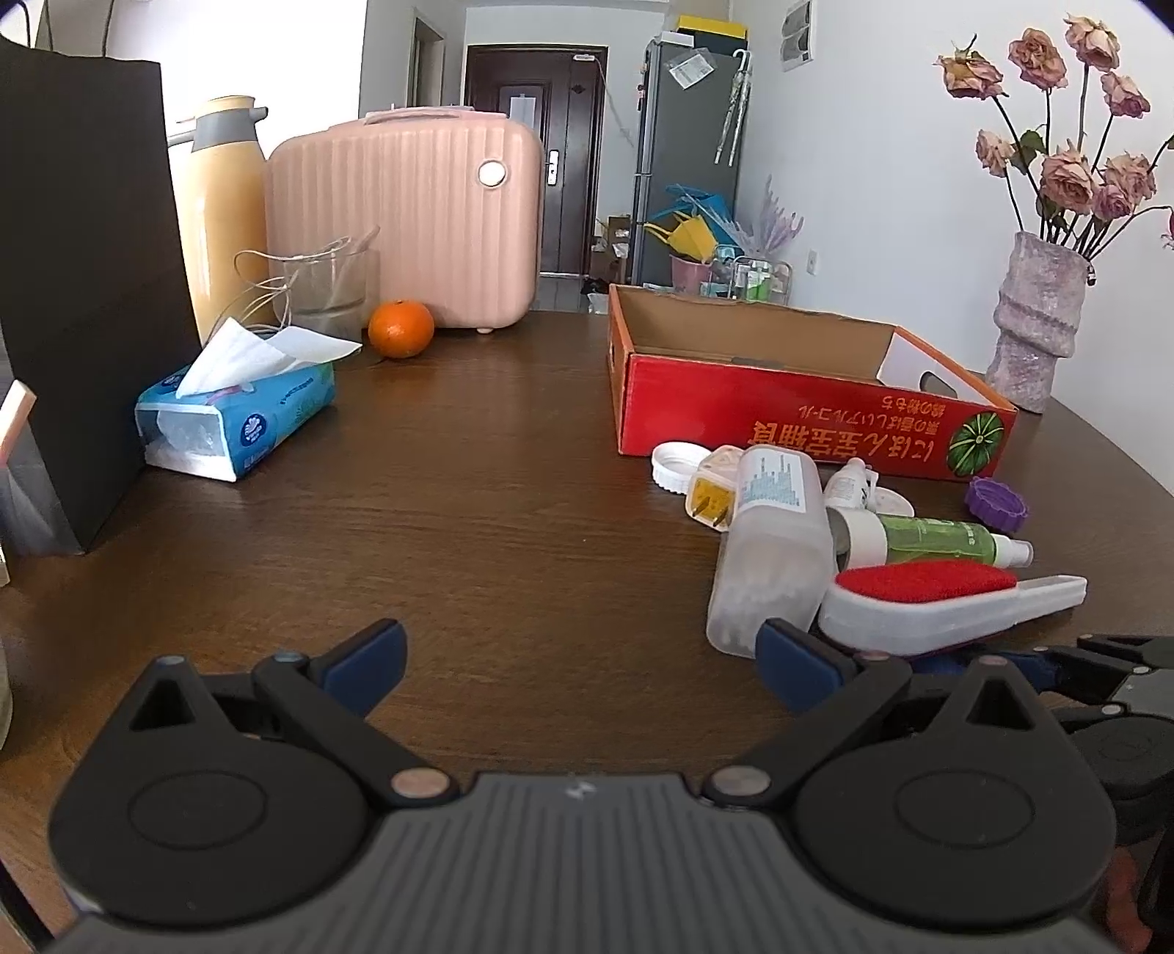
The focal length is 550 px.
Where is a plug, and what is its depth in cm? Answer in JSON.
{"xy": [716, 489], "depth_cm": 28.9}
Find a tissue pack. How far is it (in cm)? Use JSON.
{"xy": [235, 419], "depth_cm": 29.0}
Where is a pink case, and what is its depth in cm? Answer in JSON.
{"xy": [412, 221], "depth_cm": 48.9}
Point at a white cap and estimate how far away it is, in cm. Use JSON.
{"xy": [676, 463], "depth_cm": 33.1}
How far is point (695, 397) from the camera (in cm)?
33.7
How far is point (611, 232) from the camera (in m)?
3.857
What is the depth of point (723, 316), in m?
0.530
